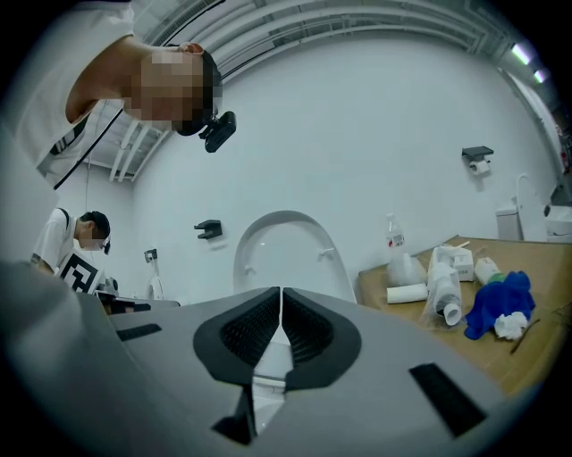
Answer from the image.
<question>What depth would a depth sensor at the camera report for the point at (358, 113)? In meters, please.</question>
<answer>Approx. 0.571 meters</answer>
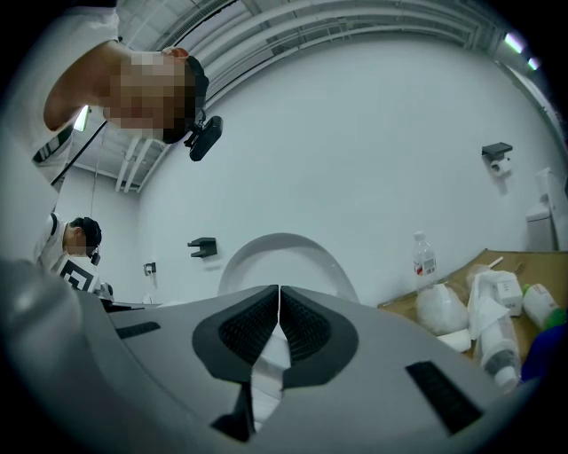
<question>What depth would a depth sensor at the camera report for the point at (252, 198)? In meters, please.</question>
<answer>Approx. 0.669 meters</answer>
